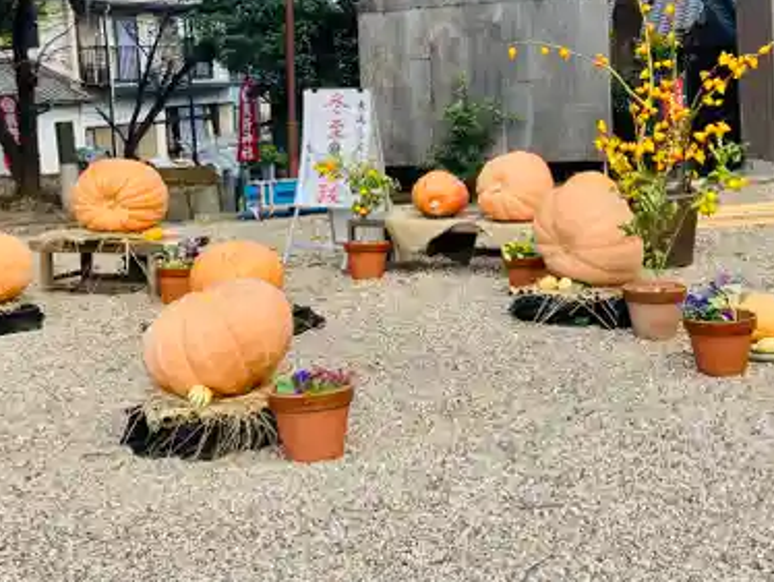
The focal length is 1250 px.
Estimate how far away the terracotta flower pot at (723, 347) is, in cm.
525.4
